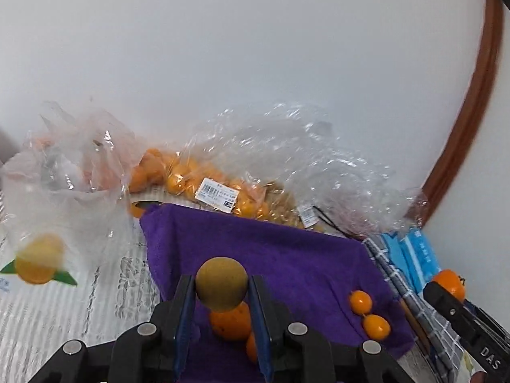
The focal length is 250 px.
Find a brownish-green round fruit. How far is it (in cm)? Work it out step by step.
Pixel: (221, 278)
Opposite edges: (221, 257), (221, 312)
Size in the image = 312 − 257 = 55 px
Physical size ≈ 2.7 cm
Depth = focal length × physical size ÷ size in the image = 250 × 2.7 ÷ 55 = 12.3 cm
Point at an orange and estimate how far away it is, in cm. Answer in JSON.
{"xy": [378, 329], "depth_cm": 24.4}
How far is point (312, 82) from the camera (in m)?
0.38
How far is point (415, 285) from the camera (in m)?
0.35
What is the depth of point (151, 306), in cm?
22.0
